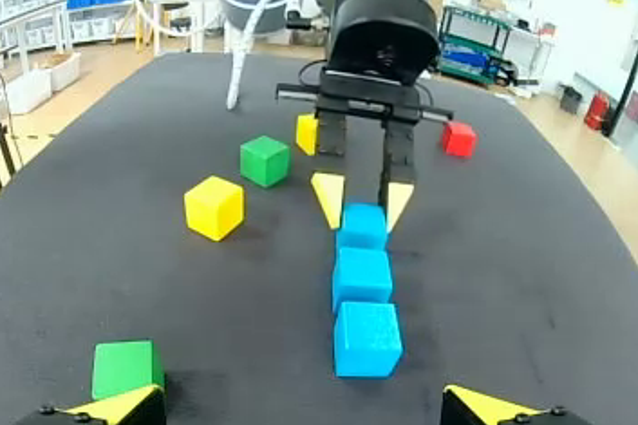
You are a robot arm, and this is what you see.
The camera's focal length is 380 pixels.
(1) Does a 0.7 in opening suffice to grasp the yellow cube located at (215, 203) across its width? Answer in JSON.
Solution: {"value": false}
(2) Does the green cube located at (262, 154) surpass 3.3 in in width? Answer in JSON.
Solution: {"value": false}
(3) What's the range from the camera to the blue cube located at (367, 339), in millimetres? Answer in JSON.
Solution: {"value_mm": 186}
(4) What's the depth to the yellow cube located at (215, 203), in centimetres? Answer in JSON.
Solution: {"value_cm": 24.8}
